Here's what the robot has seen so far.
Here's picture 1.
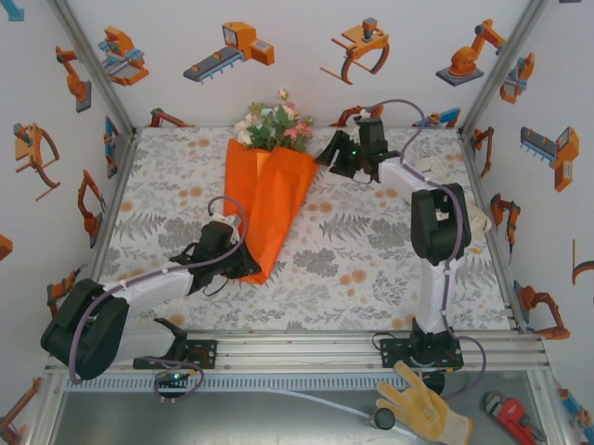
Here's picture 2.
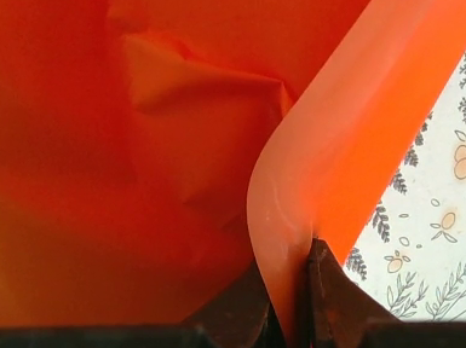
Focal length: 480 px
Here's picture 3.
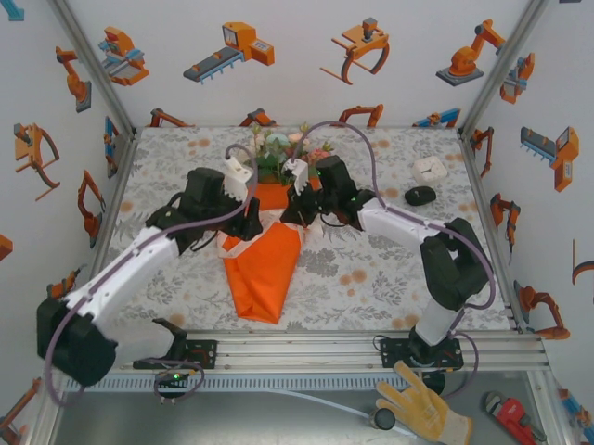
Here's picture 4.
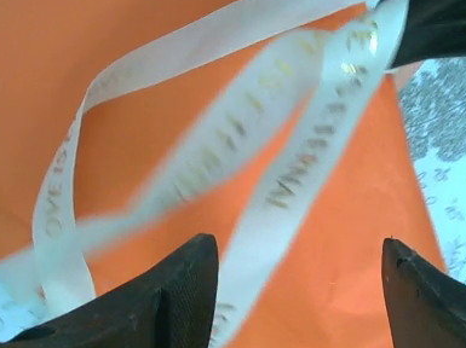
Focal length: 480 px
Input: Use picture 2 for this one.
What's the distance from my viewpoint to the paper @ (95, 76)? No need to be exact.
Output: 13 centimetres
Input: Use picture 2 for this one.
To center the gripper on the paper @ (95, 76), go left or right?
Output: Left
